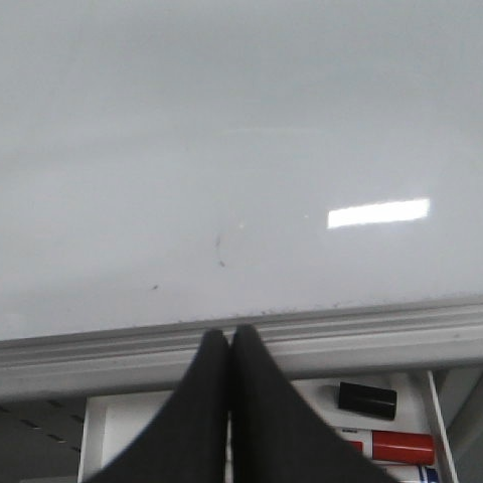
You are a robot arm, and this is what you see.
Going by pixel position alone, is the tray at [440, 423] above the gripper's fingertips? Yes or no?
no
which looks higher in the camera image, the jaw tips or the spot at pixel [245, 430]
the jaw tips
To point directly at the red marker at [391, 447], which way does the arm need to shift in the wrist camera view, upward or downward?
down
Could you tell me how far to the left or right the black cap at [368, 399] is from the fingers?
right by 7.9 cm
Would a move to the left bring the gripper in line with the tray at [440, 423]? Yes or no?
no
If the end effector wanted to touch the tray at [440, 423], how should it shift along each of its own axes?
right by 11.1 cm, down by 11.7 cm and forward by 11.0 cm
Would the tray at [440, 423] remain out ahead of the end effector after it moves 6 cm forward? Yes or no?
yes
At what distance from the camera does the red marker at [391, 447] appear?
26.9 cm
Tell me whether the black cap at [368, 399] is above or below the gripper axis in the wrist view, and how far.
down by 11.9 cm
